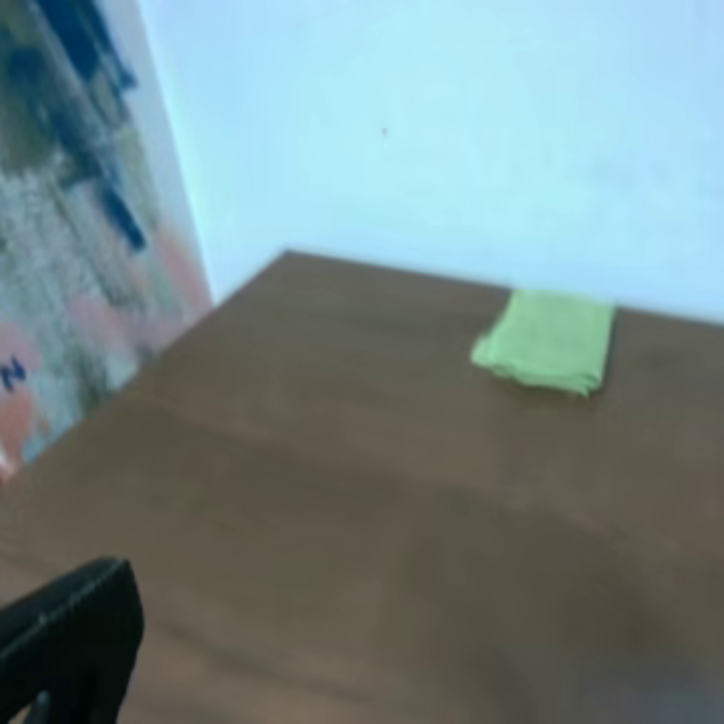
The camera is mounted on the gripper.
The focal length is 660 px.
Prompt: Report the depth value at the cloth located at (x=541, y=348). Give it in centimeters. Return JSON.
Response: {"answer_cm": 68}

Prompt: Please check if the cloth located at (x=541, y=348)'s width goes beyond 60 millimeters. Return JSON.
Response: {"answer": true}

